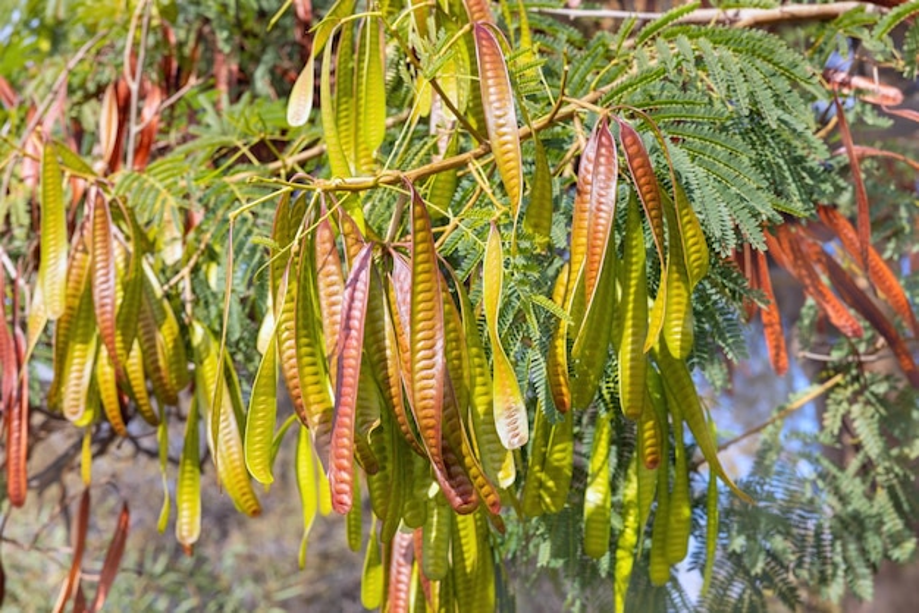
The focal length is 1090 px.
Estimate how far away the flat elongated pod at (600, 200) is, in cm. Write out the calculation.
Endpoints: (605, 118), (587, 306)
Real span ~ 10.2 cm
Apparent span = sqrt((605 - 587)**2 + (306 - 118)**2) = 189 px
Distance = focal length * real span / apparent span = 1090 * 10.2 / 189 = 58.8 cm
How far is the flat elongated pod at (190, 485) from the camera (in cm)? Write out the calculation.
Endpoints: (191, 399), (190, 552)
Real span ~ 13.1 cm
Apparent span = sqrt((191 - 190)**2 + (552 - 399)**2) = 153 px
Distance = focal length * real span / apparent span = 1090 * 13.1 / 153 = 93.3 cm
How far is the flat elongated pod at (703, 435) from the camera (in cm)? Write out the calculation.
Endpoints: (661, 342), (737, 496)
Real span ~ 10.8 cm
Apparent span = sqrt((737 - 661)**2 + (496 - 342)**2) = 172 px
Distance = focal length * real span / apparent span = 1090 * 10.8 / 172 = 68.4 cm
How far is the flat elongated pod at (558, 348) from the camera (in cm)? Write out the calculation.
Endpoints: (562, 267), (564, 414)
Real span ~ 8.3 cm
Apparent span = sqrt((564 - 562)**2 + (414 - 267)**2) = 147 px
Distance = focal length * real span / apparent span = 1090 * 8.3 / 147 = 61.5 cm
